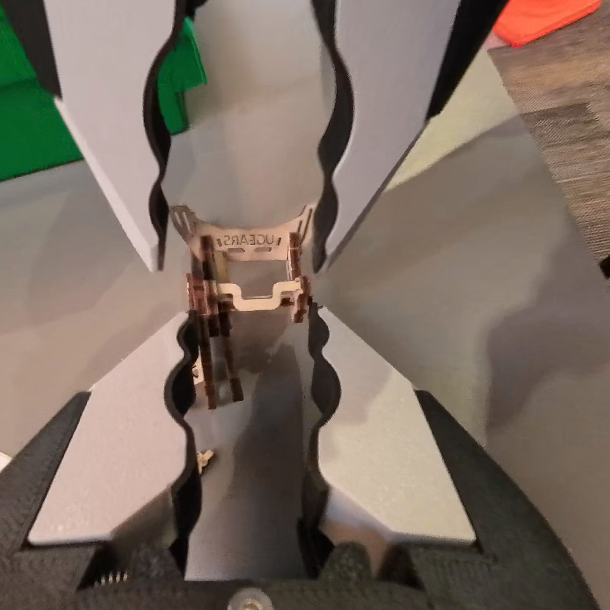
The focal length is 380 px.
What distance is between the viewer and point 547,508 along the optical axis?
5.56 inches

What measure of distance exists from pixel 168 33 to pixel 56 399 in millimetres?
152

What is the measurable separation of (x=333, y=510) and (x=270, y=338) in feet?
0.363

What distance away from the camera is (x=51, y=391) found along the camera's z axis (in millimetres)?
159

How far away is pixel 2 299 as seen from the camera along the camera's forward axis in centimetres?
18.2

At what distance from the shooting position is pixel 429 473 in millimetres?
72

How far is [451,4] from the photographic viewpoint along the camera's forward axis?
88mm

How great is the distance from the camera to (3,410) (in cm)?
15.4

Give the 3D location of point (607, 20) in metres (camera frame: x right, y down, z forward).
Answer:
(0.895, -0.837, 1.415)

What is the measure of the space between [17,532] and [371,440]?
6.7cm

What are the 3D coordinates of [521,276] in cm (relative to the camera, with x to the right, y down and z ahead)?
(9.4, -0.9, 18.7)

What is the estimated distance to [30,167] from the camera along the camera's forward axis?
22.0 cm

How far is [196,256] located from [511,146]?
0.588 ft

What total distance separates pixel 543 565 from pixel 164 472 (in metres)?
0.064

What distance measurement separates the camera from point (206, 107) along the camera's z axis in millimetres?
246

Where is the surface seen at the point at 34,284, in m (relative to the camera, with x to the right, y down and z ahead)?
(-0.146, -0.010, 0.186)

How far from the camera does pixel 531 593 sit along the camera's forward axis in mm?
55

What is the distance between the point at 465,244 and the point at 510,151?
0.207 feet
